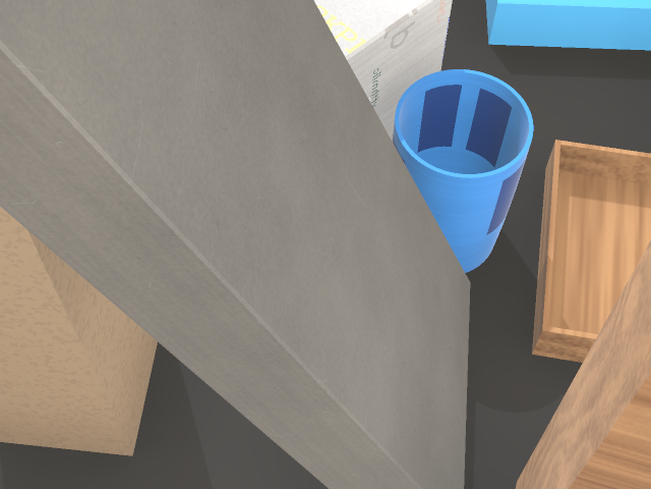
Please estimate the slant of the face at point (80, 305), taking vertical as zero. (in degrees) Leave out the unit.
0
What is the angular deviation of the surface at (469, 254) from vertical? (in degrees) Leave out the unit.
3
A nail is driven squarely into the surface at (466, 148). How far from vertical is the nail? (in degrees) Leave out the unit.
88
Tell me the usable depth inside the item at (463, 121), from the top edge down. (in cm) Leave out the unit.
5.3
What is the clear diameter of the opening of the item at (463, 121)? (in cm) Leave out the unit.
3.6
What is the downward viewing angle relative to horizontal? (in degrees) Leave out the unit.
58
